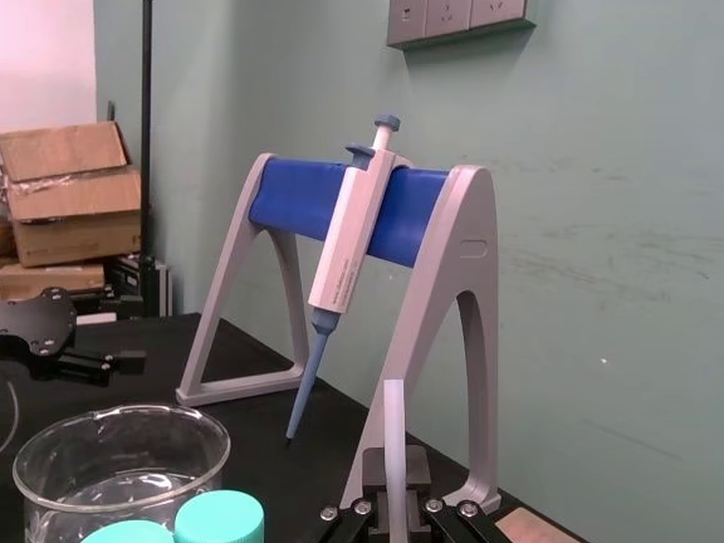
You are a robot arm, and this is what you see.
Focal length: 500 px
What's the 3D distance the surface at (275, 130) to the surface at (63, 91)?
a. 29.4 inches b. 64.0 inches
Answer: b
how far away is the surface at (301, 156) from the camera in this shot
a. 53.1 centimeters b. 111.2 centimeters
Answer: b
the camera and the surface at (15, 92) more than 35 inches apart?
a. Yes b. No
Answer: a
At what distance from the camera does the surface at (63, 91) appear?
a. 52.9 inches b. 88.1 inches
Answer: b
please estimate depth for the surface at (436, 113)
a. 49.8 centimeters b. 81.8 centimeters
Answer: b
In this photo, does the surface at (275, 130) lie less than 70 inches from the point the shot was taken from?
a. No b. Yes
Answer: b
